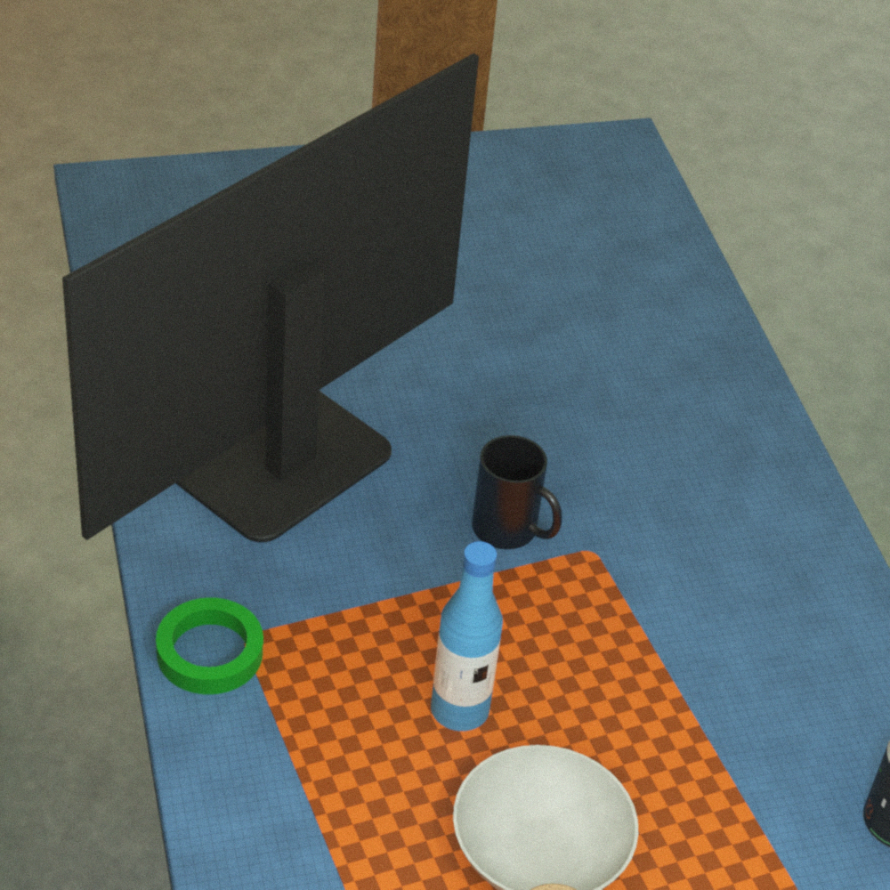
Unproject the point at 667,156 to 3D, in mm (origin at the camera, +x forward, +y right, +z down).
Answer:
(2703, 306, -398)

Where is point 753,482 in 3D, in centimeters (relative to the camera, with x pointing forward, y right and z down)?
(225.6, 35.4, 4.3)

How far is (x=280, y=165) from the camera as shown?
191.9 centimetres

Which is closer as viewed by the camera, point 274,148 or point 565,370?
point 565,370

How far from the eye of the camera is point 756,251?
11.941 feet

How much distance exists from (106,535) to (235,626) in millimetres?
1026

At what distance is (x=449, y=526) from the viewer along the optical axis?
85.41 inches

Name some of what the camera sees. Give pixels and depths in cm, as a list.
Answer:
- monitor (267, 319): 204.4 cm
- bottle (468, 645): 187.4 cm

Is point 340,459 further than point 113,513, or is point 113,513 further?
point 340,459

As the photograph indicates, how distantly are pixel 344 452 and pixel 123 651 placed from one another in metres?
0.77

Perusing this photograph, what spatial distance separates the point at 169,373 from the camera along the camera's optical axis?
6.440 feet

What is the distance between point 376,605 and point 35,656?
92.4cm

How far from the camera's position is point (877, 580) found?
2.16m

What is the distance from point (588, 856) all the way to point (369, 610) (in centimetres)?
36.8

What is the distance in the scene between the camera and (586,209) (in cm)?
260.2

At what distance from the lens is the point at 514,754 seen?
6.201ft

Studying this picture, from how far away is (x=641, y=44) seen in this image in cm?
411.2

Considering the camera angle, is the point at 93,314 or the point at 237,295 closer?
the point at 93,314
